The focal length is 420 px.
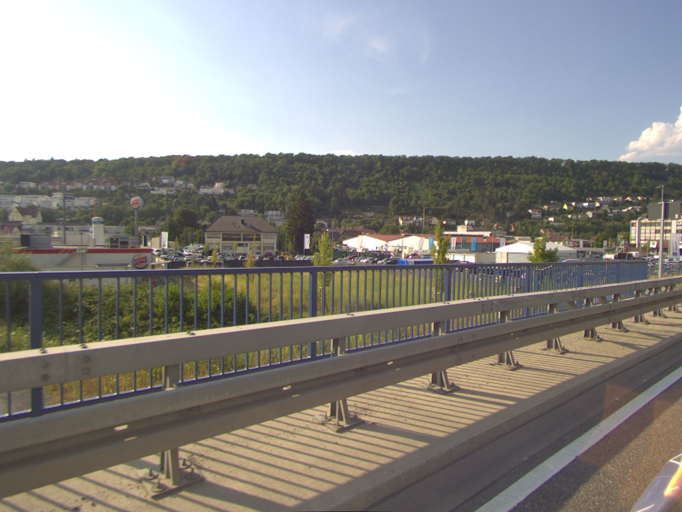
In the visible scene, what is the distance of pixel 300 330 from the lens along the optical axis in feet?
67.8

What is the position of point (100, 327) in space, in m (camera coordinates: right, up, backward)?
(-12.77, -3.62, -22.58)

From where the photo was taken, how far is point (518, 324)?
7.71 meters

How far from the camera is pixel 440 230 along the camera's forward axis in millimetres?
24482

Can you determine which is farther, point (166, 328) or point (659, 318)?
point (166, 328)

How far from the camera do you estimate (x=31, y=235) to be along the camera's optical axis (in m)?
55.3

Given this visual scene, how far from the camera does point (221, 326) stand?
2215cm

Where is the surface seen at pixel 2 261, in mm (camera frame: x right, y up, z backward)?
(-21492, -358, -26996)

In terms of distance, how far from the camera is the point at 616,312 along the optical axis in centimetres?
677

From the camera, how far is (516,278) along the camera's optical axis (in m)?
7.46

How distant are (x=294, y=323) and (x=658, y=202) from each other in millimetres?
15582

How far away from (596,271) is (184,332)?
757 inches

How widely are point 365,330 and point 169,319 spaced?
11190 millimetres

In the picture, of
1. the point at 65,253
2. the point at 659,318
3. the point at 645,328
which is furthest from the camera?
the point at 65,253

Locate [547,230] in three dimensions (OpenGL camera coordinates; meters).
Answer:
(12.06, 1.43, -24.60)

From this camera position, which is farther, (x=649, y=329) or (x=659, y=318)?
(x=659, y=318)

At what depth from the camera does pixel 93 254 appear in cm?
4736

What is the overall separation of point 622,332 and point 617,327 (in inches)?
13.1

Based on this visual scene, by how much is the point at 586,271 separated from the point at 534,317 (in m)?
2.43

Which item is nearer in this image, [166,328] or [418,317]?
[166,328]

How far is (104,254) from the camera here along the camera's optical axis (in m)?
47.9

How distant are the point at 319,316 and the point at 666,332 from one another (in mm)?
19148

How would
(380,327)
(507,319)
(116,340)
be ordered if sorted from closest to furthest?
(507,319)
(380,327)
(116,340)
